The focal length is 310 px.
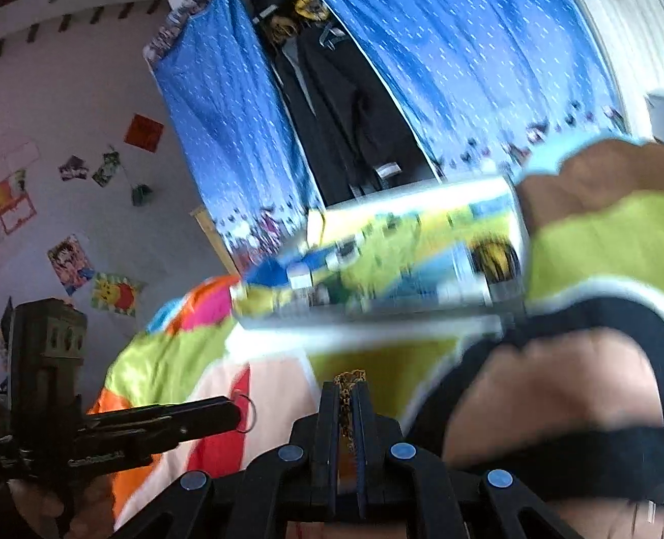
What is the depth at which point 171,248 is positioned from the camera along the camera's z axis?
2.269 metres

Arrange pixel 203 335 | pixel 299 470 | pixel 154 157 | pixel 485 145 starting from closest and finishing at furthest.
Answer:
pixel 299 470 < pixel 203 335 < pixel 485 145 < pixel 154 157

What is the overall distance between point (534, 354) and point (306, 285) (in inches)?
9.96

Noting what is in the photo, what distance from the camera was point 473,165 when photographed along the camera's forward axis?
2.708 ft

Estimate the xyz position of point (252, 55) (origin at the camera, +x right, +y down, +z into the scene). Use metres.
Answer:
(-0.286, -0.774, 0.900)

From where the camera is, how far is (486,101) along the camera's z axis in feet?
2.354

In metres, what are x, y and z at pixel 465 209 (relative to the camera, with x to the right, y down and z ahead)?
(0.178, -0.086, 0.390)

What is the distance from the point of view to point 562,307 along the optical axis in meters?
0.211

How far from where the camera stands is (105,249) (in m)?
1.838

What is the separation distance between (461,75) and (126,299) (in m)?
2.328

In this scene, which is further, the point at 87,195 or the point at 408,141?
the point at 87,195

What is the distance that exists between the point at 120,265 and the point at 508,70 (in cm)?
243.7

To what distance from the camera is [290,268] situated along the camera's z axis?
0.489 m

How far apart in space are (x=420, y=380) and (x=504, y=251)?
16.3 centimetres

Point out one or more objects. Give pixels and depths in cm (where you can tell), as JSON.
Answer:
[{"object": "blurred colourful box", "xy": [390, 262], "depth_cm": 37.5}, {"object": "ring", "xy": [254, 407]}, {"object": "gold chain", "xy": [349, 382]}]

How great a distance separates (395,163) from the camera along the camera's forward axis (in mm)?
1083

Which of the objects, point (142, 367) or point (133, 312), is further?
point (133, 312)

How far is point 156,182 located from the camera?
222.1 cm
